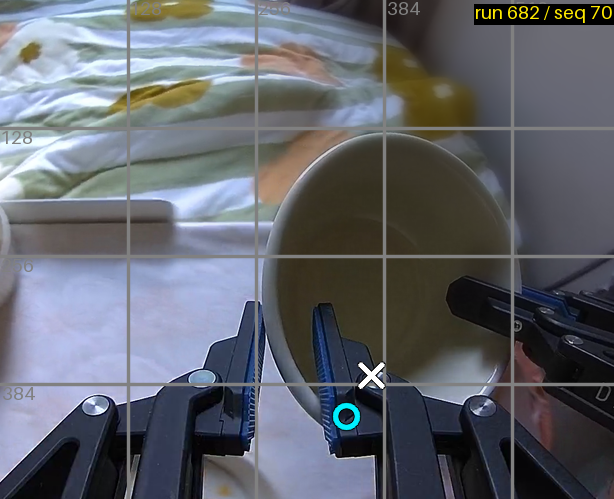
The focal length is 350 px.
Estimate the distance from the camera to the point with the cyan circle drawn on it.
7.5 centimetres.
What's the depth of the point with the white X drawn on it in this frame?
8.4 centimetres.
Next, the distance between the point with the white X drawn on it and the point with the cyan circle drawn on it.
1.4 centimetres.
